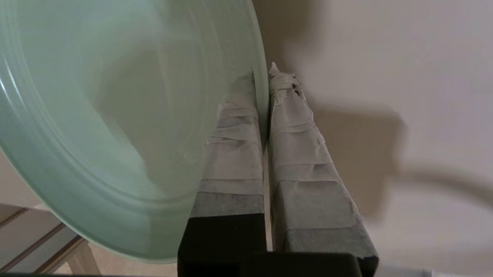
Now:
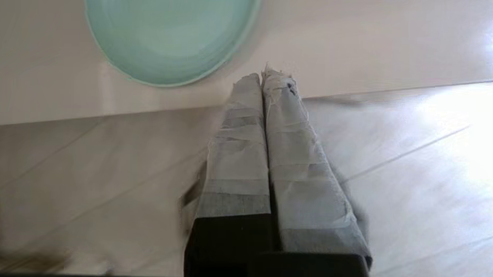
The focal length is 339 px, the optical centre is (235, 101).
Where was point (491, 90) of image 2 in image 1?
out of view
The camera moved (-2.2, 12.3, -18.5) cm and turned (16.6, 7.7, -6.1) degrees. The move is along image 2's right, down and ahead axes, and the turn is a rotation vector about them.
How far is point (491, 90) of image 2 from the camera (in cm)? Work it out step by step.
Same point in image 1: out of view, so can't triangulate
Depth ≈ 97.2 cm
